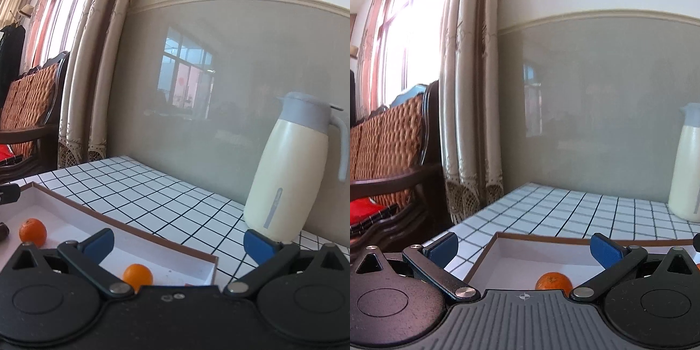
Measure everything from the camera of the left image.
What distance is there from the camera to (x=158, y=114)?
1.919 feet

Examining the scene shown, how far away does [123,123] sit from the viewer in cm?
67.8

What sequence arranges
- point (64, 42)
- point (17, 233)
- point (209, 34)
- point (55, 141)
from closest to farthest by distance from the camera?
point (17, 233) → point (209, 34) → point (55, 141) → point (64, 42)

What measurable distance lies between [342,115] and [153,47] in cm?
56.7

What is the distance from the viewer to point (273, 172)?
320 millimetres

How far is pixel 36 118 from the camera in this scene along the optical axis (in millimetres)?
719

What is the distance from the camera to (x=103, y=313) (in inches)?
1.70

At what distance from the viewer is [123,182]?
18.99 inches

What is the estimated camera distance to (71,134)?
620mm

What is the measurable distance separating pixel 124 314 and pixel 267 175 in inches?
13.48

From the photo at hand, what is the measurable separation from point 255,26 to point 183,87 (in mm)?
264

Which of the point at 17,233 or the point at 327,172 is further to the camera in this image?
the point at 327,172

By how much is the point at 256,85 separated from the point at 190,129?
21.1 cm

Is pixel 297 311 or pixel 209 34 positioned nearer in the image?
pixel 297 311

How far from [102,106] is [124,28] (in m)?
0.34

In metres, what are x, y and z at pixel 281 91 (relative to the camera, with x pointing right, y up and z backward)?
(0.240, 0.192, -0.380)

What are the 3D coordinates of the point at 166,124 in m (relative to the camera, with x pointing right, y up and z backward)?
(-0.026, 0.149, -0.576)

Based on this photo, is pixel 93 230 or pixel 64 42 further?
pixel 64 42

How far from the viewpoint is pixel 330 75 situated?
0.30m

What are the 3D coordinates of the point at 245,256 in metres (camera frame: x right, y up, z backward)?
(0.114, -0.132, -0.296)

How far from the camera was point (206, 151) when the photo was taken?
51.7 centimetres

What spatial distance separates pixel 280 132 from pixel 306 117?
5.7cm

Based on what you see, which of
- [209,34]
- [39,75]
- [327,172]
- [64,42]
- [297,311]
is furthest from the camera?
[64,42]
